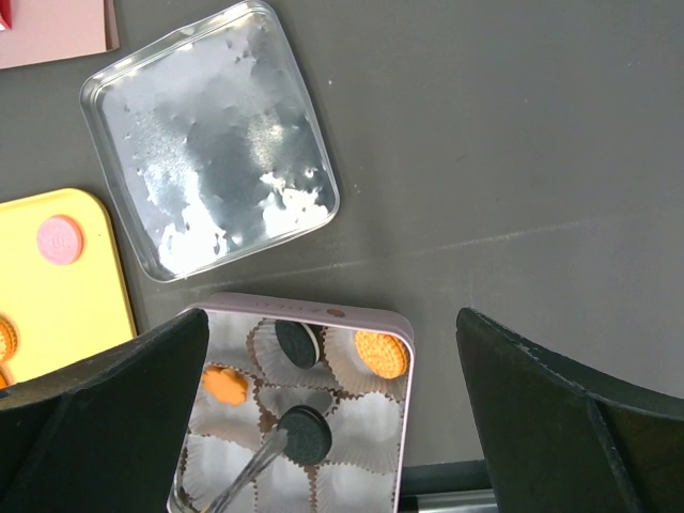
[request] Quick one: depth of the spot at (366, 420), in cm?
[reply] That's 34.9 cm.
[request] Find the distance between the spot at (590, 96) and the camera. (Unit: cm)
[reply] 30.1 cm, roughly.
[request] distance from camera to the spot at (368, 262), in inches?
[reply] Estimated at 13.4 in.
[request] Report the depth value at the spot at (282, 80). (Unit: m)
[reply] Roughly 0.334 m.
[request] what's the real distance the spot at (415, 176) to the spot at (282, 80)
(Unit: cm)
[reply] Best guess: 13.1 cm.
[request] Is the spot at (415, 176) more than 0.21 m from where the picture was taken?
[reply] yep
